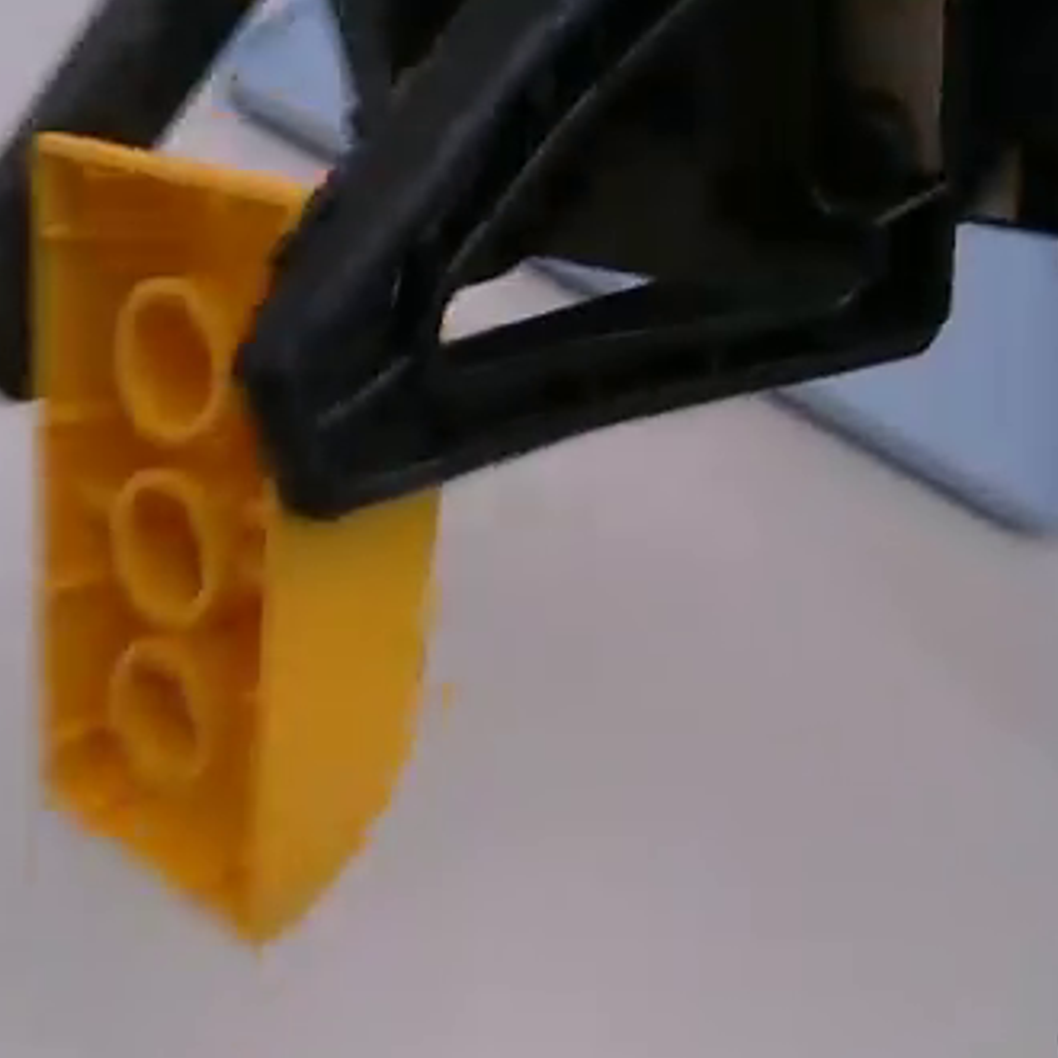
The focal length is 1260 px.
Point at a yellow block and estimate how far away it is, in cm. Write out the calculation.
Pixel: (351, 690)
Endpoints: (226, 169), (248, 942)
Span in pixels = √((248 − 226)² + (942 − 169)²) = 773 px
Physical span ≈ 5.6 cm
Depth = focal length × physical span / span in pixels = 1260 × 5.6 / 773 = 9.1 cm
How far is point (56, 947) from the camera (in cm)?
24.9
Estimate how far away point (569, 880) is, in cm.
30.3
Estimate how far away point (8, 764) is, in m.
0.27
